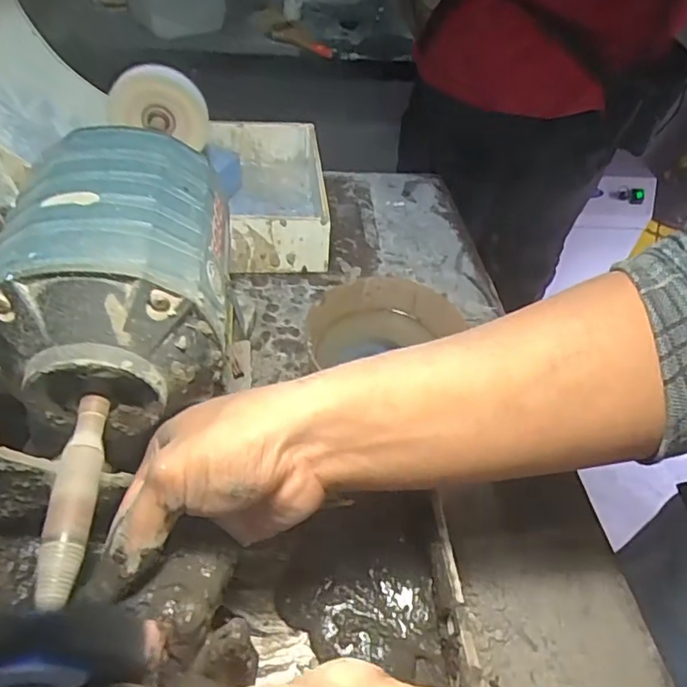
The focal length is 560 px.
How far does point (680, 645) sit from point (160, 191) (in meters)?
0.616

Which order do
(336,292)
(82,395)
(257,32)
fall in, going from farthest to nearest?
1. (257,32)
2. (336,292)
3. (82,395)

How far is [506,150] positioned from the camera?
0.874 m

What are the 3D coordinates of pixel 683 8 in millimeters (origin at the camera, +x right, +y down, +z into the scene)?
(478, -470, 781)

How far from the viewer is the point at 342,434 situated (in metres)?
0.270

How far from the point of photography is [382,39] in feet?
3.597

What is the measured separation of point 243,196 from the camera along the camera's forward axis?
2.053 ft

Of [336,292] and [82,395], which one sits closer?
[82,395]

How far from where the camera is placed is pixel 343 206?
65.3 centimetres

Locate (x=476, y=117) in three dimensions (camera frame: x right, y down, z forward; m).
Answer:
(0.195, -0.331, 0.816)

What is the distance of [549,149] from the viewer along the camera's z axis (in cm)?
85.5

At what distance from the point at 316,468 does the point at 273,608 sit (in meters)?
0.134

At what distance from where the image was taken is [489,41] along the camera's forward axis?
784 mm

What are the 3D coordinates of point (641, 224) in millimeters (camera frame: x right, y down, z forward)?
(810, -322, 1512)

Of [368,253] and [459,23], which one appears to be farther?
[459,23]

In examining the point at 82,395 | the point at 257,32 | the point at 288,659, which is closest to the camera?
the point at 82,395

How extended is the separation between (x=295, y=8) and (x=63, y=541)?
111.2 centimetres

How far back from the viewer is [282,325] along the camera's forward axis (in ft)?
1.709

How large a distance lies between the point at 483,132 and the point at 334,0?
22.44 inches

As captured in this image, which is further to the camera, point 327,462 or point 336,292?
point 336,292

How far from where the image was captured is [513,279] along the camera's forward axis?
1187 mm

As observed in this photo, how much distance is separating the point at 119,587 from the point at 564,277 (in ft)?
4.965

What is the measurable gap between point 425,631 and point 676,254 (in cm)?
25.8
